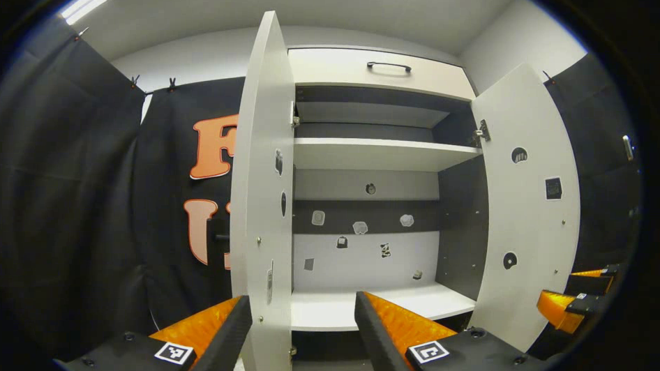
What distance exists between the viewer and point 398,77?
0.495 metres

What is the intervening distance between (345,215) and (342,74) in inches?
17.43

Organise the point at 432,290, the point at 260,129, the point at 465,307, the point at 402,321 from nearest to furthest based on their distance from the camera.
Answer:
1. the point at 402,321
2. the point at 260,129
3. the point at 465,307
4. the point at 432,290

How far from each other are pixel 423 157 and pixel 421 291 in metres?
0.432

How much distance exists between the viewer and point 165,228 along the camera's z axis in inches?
27.44

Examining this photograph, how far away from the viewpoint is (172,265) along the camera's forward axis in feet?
2.221

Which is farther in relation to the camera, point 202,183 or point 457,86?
point 202,183

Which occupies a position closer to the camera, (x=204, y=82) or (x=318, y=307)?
(x=318, y=307)

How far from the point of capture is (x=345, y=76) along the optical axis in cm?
48.8

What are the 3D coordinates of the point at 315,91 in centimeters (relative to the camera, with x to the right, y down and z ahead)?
(-3.0, -27.2, 51.8)

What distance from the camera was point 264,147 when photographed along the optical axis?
8.61 inches

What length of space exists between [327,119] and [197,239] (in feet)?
2.241

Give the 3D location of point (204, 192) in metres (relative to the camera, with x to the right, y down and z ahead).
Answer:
(-0.475, 0.028, 0.748)

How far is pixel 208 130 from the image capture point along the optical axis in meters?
0.795

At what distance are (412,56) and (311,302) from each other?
822mm

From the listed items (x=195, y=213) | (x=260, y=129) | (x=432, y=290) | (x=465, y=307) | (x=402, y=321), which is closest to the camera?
(x=402, y=321)

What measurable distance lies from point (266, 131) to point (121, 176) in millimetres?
933

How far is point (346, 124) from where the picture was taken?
707 millimetres

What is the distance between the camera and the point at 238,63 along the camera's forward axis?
0.980m

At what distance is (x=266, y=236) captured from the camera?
8.78 inches

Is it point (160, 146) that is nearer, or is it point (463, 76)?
point (463, 76)

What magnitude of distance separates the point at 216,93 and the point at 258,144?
0.898m

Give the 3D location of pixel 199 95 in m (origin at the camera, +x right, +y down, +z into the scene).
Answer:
(-0.586, -0.489, 0.829)
